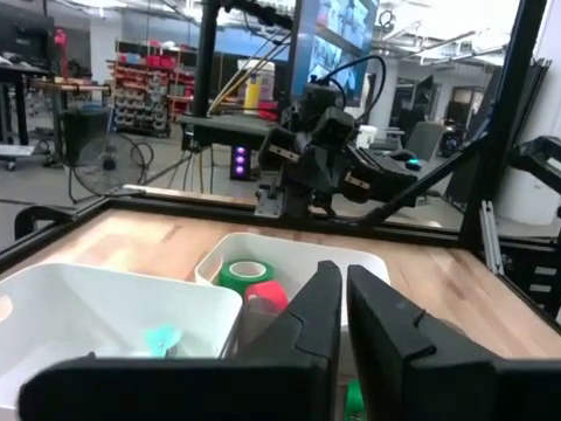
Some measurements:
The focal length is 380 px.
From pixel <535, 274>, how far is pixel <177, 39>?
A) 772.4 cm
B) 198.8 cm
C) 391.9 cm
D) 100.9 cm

C

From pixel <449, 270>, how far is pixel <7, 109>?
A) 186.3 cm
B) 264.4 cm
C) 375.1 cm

C

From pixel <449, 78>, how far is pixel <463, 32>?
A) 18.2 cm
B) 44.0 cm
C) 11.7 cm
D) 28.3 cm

B

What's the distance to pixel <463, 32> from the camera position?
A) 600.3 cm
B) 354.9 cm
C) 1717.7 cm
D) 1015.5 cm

B

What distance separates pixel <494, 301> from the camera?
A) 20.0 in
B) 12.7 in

A

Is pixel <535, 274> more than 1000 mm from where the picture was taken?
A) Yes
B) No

B

